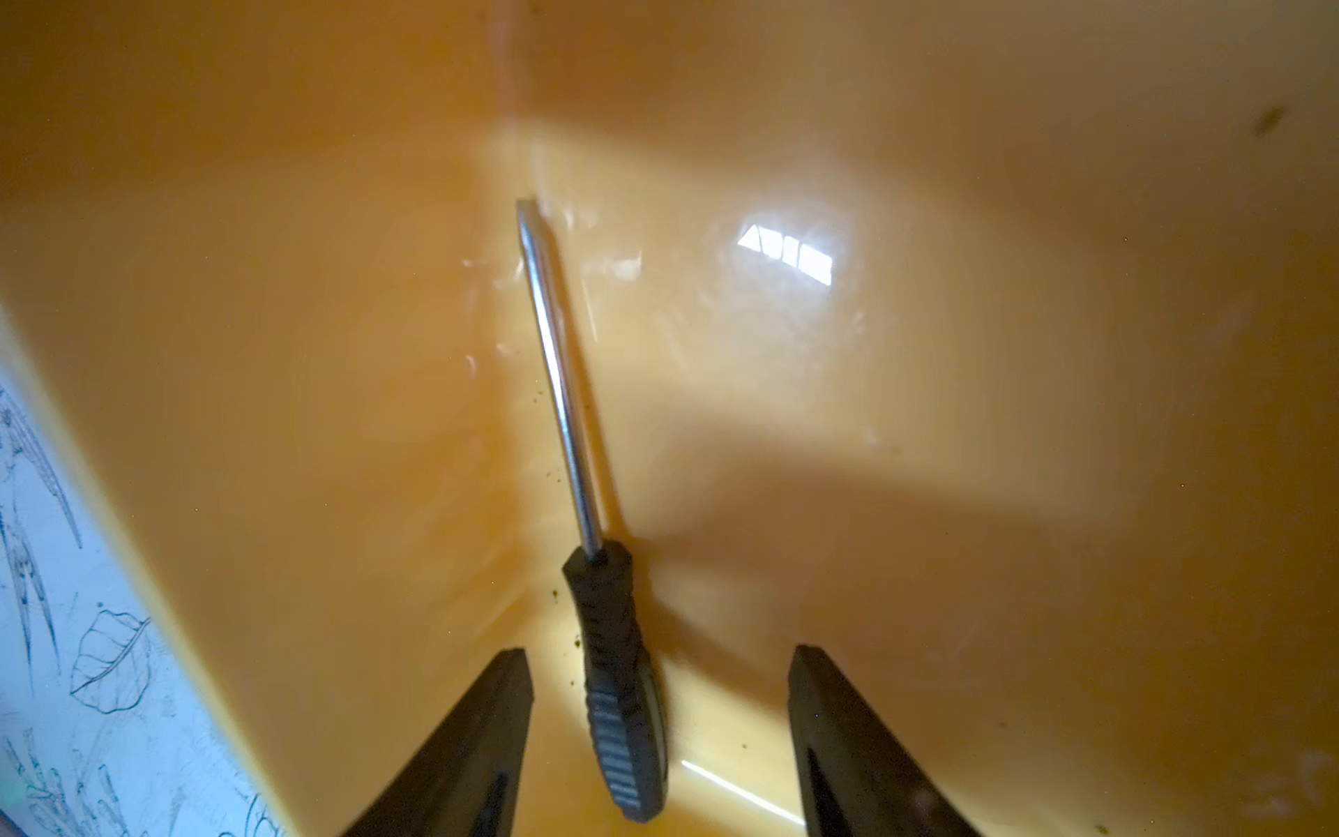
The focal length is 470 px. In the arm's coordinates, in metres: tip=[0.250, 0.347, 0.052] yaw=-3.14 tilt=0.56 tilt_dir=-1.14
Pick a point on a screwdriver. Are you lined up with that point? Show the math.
Screwdriver: pixel (616, 674)
Where the gripper would land: (682, 635)
Gap right in the image ≈ -0.014 m
Gap up in the image ≈ -0.006 m
Image right, in the arm's axes = (cos(yaw), sin(yaw)) = (cos(-3.14), sin(-3.14)) = (-1.000, -0.002)
Image up, in the arm's axes = (-sin(yaw), cos(yaw)) = (0.002, -1.000)
Move = gap right × image right + gap up × image up = -0.014 × (-1.000, -0.002) + (-0.006) × (0.002, -1.000) = (0.014, 0.006) m
New position = tip + move = (0.250, 0.347) + (0.014, 0.006) = (0.264, 0.353) m
Distance to move = √(0.014² + 0.006²) = 0.015 m
Lined up (within 0.02 m)? 0.015 < 0.02, so yes
